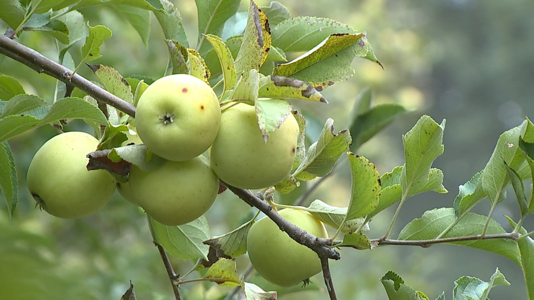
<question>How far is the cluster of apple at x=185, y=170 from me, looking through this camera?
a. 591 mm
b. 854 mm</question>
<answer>a. 591 mm</answer>
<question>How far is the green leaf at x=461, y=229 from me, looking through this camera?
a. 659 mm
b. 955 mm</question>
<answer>a. 659 mm</answer>
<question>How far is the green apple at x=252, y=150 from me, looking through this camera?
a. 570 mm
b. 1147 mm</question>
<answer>a. 570 mm</answer>
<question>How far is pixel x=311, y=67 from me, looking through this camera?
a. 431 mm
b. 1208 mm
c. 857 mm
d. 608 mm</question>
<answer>d. 608 mm</answer>
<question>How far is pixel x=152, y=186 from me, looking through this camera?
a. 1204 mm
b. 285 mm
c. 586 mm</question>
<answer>c. 586 mm</answer>
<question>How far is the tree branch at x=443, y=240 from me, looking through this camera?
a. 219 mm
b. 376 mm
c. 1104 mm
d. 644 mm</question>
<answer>d. 644 mm</answer>
